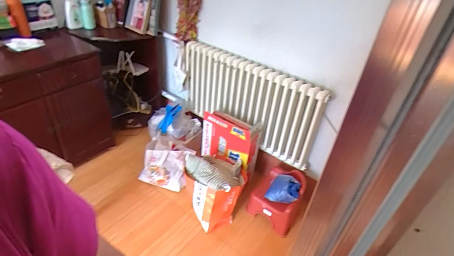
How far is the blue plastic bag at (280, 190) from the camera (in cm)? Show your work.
Endpoints: (264, 194), (299, 194)
True size ≈ 20.8 cm
Size in the image = 299 − 264 = 35 px
Focal length ≈ 280 px
Depth = focal length × true size ÷ size in the image = 280 × 20.8 ÷ 35 = 166.4 cm
